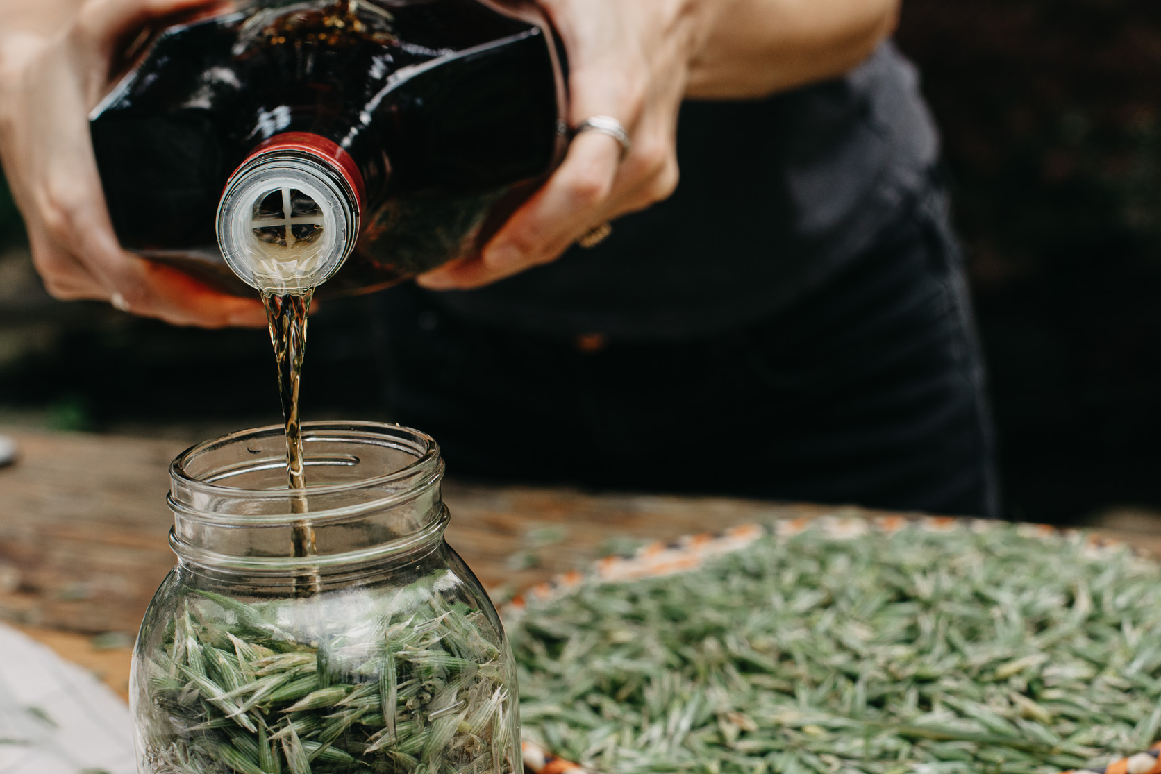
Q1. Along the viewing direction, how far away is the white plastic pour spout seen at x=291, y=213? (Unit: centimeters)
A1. 44 centimeters.

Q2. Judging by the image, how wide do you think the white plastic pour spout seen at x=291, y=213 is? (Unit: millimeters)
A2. 37 millimeters.

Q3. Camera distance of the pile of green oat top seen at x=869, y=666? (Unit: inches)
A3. 25 inches.

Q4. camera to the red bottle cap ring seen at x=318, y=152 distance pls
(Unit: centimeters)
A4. 44 centimeters.

